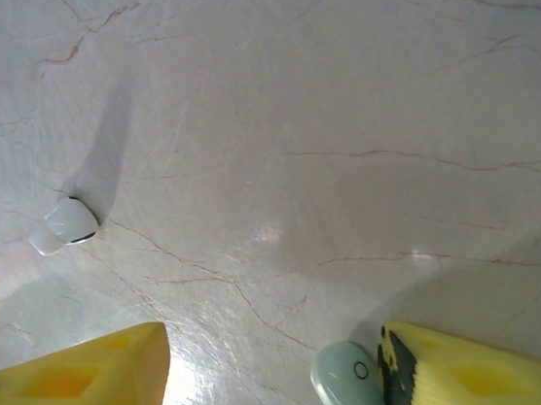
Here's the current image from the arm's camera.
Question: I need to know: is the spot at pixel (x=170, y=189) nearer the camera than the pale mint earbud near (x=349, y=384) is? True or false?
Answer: False

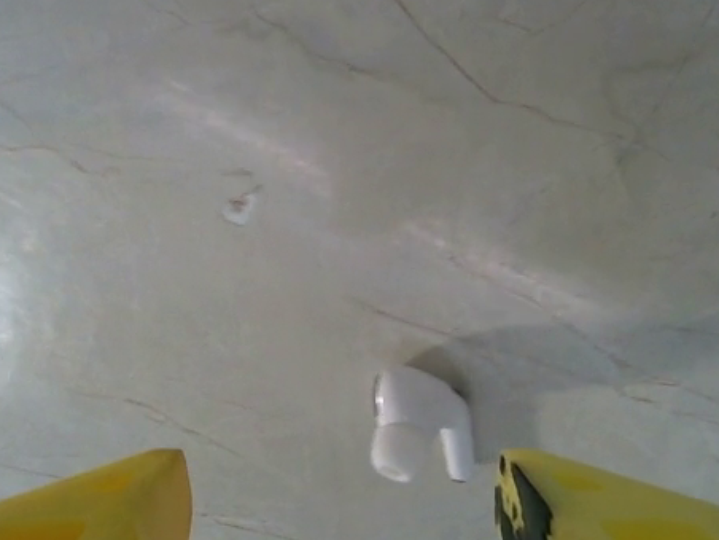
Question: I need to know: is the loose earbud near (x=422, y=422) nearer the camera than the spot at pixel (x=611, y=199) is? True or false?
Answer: False

